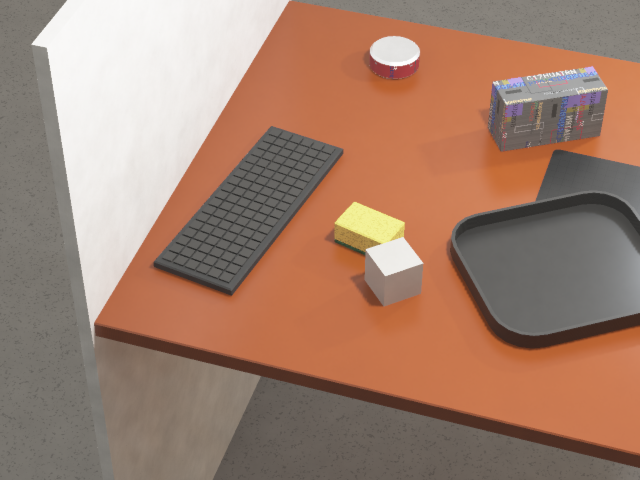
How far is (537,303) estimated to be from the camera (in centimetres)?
198.6

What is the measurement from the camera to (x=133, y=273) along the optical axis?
2.04m

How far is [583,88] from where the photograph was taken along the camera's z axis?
2211 millimetres

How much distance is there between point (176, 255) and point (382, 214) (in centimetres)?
30.7

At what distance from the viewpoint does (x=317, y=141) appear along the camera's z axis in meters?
2.24

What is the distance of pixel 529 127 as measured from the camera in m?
2.22

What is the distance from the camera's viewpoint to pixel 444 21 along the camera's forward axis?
3.92 meters

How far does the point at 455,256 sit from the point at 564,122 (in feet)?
1.13

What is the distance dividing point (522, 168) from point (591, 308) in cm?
31.9

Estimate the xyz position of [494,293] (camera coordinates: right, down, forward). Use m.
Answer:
(0.248, 0.076, 2.001)

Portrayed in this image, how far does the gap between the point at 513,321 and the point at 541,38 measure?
203.7 cm

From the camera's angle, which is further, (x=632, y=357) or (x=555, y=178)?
(x=555, y=178)

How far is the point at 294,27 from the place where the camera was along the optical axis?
2498 millimetres

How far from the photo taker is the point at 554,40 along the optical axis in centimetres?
384.9

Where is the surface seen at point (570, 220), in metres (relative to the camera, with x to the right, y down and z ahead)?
(0.376, -0.029, 2.115)

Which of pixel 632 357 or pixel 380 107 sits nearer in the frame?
pixel 632 357

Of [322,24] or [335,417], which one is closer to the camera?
[322,24]
